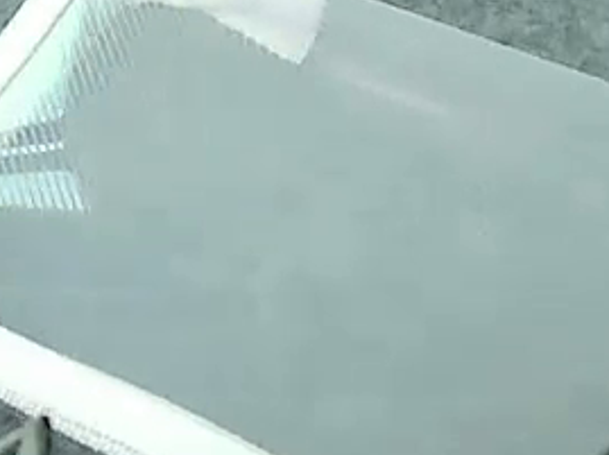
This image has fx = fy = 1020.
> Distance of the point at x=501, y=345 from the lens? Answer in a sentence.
Seen from the camera, the point at x=501, y=345 lies at a depth of 23.3 centimetres.
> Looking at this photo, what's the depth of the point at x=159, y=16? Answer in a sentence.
The point at x=159, y=16 lies at roughly 21.4 centimetres from the camera.
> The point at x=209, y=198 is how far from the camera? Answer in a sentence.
The z-distance from the camera to the point at x=209, y=198 is 20.1 centimetres.
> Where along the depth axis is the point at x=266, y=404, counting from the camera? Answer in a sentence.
From where the picture was taken, the point at x=266, y=404 is about 21.6 centimetres away.
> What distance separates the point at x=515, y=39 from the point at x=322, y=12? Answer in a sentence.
The estimated distance from the point at x=322, y=12 to the point at x=515, y=39 is 6.5 centimetres.
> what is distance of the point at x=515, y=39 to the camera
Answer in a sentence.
The depth at the point at x=515, y=39 is 28.2 centimetres.
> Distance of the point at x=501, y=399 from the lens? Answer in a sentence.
Judging by eye, the point at x=501, y=399 is 22.6 centimetres from the camera.
